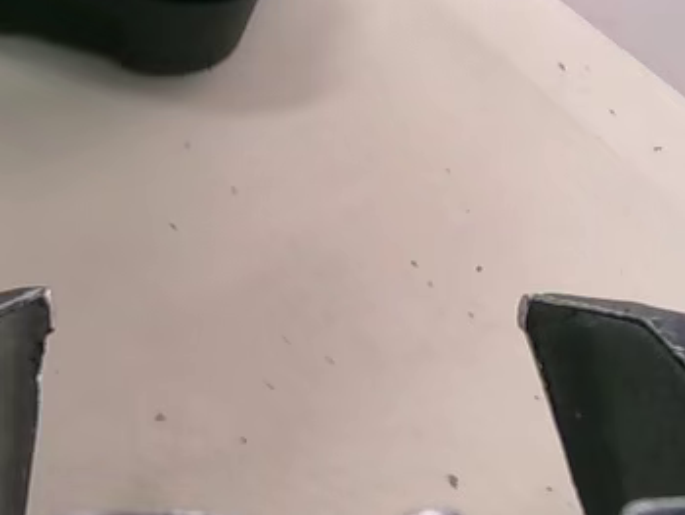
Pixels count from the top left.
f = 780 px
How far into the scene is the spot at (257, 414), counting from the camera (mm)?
155

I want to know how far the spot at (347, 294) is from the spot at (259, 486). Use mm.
54

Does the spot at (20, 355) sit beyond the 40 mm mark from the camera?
yes

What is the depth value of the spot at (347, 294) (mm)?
184

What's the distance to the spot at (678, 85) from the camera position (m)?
0.322

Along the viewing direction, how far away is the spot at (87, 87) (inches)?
7.6

